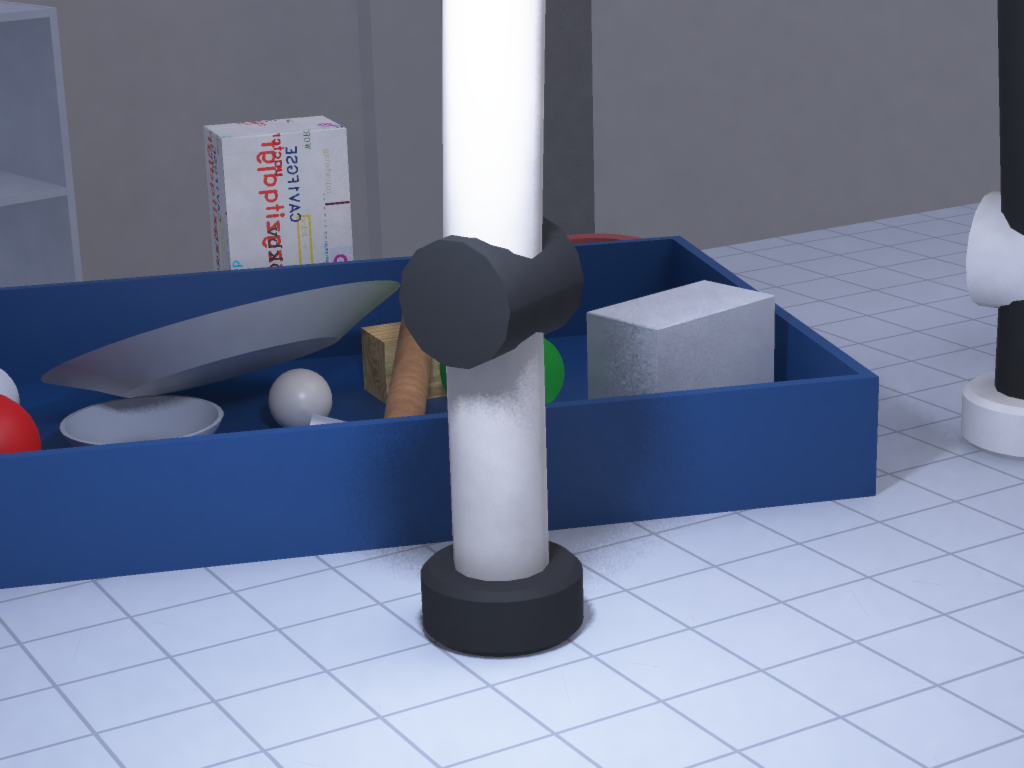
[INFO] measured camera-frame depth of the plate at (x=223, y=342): 1.2m
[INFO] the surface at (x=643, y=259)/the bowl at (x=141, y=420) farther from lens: the surface at (x=643, y=259)
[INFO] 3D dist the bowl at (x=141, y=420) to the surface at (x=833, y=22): 2.9m
